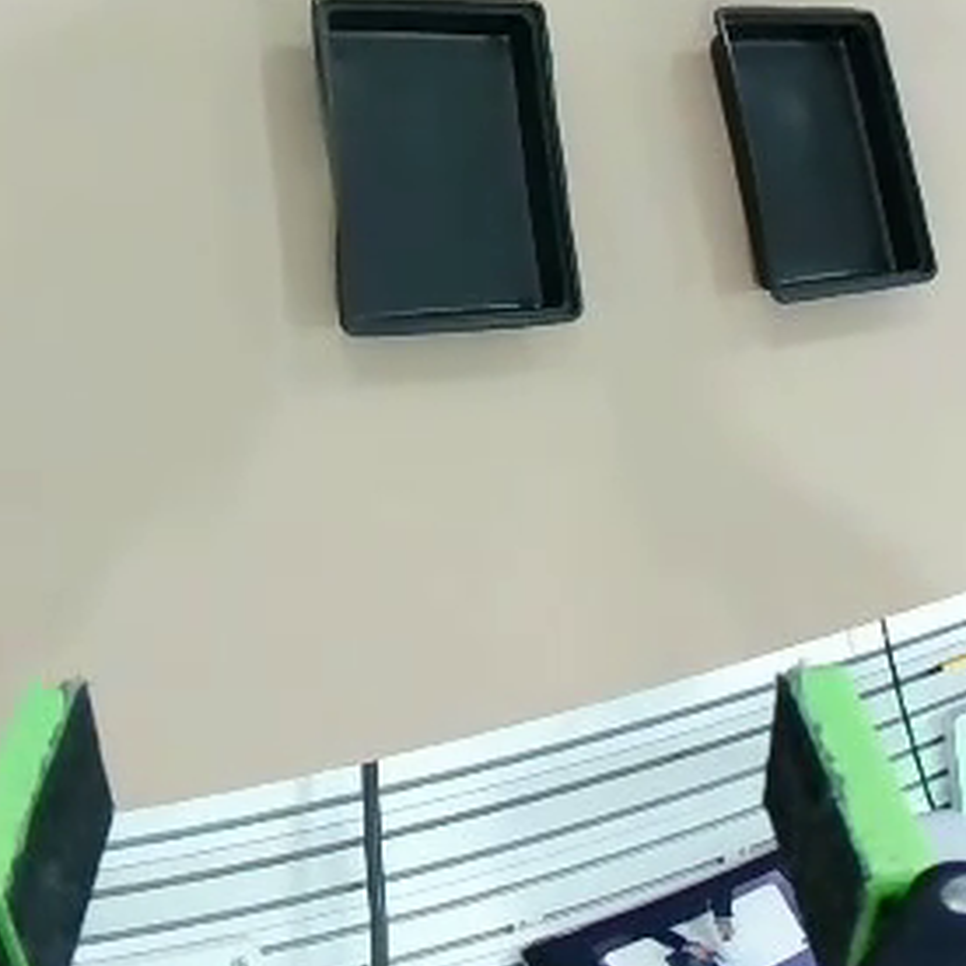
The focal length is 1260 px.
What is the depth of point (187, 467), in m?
0.632
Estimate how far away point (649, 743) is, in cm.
85.0
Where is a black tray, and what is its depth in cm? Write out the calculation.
Pixel: (453, 236)
Opposite edges: (332, 168), (559, 148)
Size in the image = √((559 − 332)² + (168 − 148)²) = 228 px
Real size ≈ 13.0 cm
Depth = focal length × real size ÷ size in the image = 1260 × 13.0 ÷ 228 = 71.8 cm
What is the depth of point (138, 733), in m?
0.602
